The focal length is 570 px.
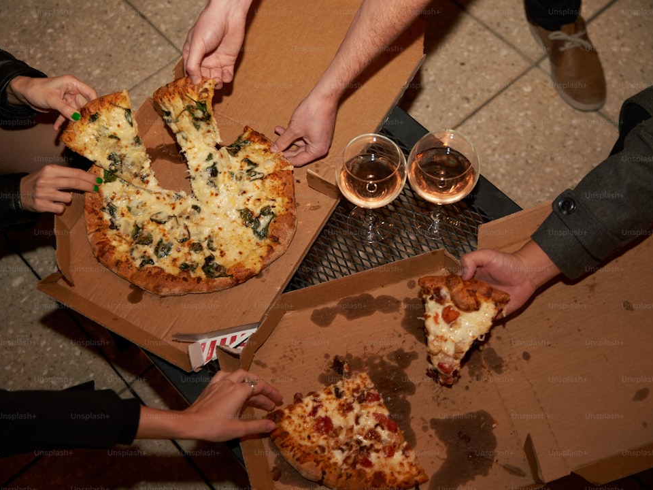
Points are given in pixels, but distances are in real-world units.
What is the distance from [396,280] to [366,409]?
51 cm

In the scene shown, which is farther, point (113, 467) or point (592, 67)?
point (592, 67)

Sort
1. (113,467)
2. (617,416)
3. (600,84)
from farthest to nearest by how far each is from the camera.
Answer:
(600,84) → (113,467) → (617,416)

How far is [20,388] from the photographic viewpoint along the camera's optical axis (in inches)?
122

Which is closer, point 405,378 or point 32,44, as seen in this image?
point 405,378

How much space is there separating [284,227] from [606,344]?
51.1 inches

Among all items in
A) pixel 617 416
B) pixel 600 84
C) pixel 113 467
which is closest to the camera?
pixel 617 416

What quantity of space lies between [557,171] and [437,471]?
2.21 meters

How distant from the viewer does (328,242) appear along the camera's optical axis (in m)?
2.47

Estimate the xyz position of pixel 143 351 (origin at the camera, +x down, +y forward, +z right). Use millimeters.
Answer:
(403, 2154, -691)

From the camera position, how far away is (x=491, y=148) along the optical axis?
363 cm

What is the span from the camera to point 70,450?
9.90 ft

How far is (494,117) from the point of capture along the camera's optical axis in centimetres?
370

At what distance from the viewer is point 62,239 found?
7.42ft

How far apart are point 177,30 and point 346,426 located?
9.79ft

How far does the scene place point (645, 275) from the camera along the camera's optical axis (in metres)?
2.24

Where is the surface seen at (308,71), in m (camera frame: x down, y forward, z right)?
(-0.78, 2.59, -0.08)

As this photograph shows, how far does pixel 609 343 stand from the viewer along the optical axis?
2.16 meters

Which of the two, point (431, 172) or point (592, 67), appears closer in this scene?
point (431, 172)

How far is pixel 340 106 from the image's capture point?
99.1 inches

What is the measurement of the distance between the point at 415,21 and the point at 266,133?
824mm

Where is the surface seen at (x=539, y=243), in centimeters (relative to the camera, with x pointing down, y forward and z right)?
(-1, 207, 76)

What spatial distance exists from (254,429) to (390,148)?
1.13 m
